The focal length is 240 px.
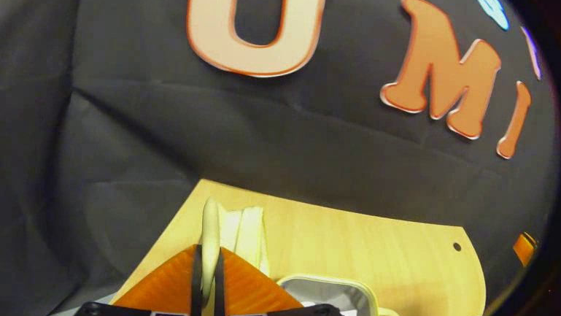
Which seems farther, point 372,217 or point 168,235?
point 372,217

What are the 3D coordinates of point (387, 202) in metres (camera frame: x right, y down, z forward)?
(0.388, 0.171, 0.751)

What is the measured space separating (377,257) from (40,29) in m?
1.227

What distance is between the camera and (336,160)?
0.659 metres

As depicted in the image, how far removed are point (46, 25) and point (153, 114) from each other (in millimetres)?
479

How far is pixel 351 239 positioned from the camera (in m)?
0.671

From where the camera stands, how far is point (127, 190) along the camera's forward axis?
656 millimetres

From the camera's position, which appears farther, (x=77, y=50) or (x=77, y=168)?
(x=77, y=168)

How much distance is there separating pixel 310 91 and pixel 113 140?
0.610 meters

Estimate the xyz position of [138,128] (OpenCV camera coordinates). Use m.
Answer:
(-0.428, -0.106, 0.613)

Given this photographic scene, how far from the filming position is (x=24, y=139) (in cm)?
33.5

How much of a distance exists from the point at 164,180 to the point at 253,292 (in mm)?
716

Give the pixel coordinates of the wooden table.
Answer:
[400, 252]

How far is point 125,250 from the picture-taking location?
2.311 feet

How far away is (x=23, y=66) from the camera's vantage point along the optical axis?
265mm

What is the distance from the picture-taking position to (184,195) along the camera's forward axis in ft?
2.426

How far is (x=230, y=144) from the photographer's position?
65.0 cm

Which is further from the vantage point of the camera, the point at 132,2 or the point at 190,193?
the point at 190,193
